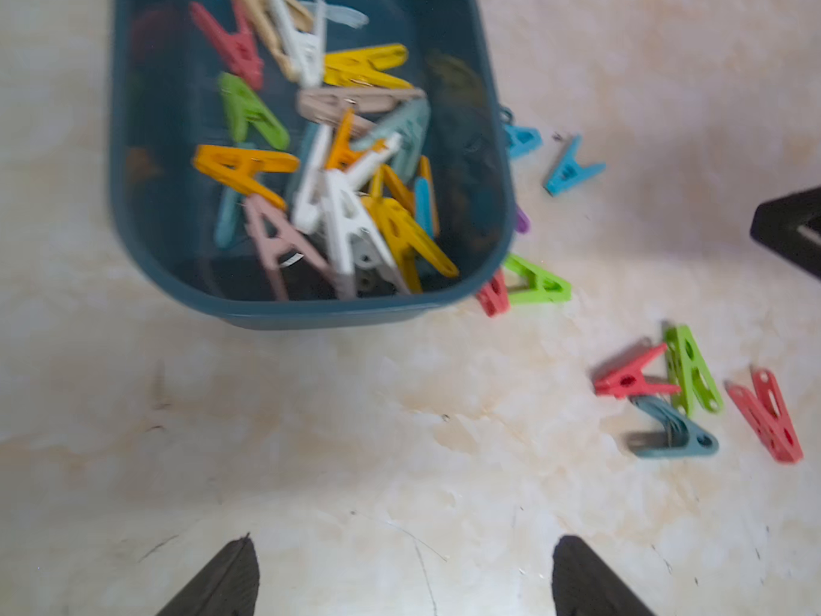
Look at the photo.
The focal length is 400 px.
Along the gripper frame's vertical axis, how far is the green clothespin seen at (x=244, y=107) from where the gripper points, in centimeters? up by 9.5 cm
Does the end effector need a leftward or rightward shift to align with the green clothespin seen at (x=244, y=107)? left
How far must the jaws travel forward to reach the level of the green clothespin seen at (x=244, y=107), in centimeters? 18.5 cm
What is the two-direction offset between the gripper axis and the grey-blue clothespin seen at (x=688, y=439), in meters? right by 0.174 m, down by 0.070 m
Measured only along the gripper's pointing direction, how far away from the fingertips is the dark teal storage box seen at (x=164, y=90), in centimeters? 14.9 cm
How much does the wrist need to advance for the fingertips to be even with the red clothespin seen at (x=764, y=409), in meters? 0.156 m
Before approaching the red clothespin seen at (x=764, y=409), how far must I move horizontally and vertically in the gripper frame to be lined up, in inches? right by 9.6 in, down by 2.8 in
